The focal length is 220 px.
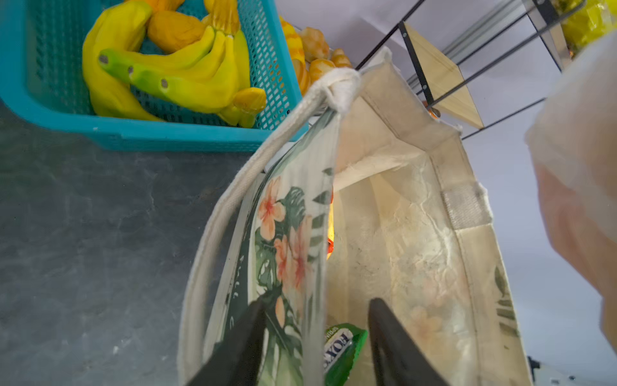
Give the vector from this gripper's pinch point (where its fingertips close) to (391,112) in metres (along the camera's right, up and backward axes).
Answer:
(0.065, 0.109, -0.081)

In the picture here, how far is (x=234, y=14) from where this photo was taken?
0.29m

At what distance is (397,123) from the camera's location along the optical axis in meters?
0.18

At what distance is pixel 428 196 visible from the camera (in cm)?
22.6

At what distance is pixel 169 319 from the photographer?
0.777ft

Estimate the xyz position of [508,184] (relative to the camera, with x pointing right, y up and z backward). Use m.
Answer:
(0.564, 0.013, -0.621)

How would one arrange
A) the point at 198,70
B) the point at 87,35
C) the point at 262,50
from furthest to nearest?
the point at 262,50, the point at 198,70, the point at 87,35

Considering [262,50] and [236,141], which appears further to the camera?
[262,50]

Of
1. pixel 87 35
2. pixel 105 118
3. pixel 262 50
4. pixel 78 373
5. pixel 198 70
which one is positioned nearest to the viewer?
pixel 105 118

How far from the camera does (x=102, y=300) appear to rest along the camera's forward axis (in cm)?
21.4

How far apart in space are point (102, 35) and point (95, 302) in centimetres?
25.3

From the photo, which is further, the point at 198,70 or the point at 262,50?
the point at 262,50

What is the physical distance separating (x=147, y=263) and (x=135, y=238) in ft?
0.10

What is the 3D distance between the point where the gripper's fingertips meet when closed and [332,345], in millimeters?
134

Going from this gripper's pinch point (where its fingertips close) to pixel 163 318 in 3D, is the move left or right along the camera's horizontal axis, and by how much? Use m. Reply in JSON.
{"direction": "left", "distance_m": 0.160}

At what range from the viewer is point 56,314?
0.20 m

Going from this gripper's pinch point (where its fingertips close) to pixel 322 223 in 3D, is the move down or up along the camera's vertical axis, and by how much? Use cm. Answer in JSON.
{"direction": "up", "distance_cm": 4.0}

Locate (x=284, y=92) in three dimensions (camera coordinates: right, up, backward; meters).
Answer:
(-0.040, 0.135, -0.321)

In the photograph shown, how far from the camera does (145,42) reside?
0.30m

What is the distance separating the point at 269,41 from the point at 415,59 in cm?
30.3

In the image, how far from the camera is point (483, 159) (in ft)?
2.17

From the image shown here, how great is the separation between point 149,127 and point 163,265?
0.15 meters

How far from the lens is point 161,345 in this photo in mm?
227

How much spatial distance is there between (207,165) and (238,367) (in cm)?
30.1

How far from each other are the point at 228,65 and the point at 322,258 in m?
0.32

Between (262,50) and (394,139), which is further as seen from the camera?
(262,50)

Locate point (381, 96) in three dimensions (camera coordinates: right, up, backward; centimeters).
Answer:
(5.3, 6.6, -16.3)
